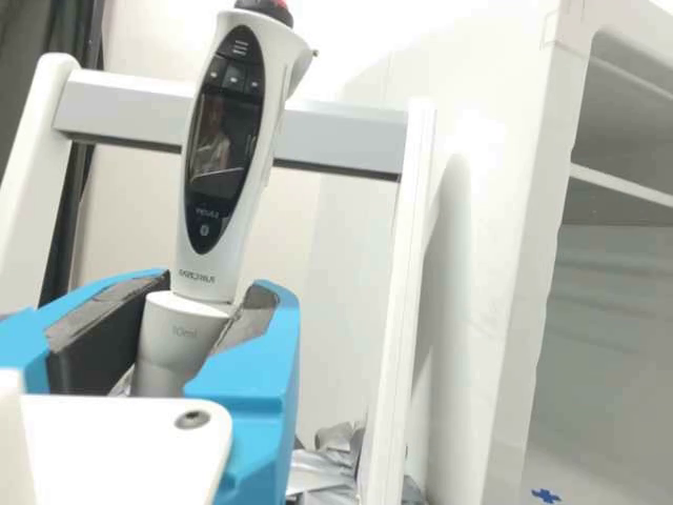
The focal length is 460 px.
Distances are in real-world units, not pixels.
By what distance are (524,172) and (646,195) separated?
14.6cm

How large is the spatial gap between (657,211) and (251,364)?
0.459 m

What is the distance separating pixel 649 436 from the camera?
19.00 inches

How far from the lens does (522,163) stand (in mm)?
299

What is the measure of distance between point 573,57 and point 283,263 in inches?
35.92

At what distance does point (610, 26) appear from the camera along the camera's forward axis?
1.017ft

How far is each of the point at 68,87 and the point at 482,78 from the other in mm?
302

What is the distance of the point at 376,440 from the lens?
0.282m

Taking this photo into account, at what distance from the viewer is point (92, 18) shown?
1.092 m

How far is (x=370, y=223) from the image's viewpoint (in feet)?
1.489

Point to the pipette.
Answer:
(223,147)

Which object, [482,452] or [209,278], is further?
[482,452]

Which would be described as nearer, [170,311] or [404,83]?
[170,311]

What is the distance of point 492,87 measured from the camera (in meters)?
0.331

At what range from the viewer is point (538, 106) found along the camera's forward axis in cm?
29.4

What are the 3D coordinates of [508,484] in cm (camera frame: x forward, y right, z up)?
(30.5, 11.0, -15.3)

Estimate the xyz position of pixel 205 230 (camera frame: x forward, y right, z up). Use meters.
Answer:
(0.115, -0.034, 0.005)

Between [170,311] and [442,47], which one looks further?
[442,47]
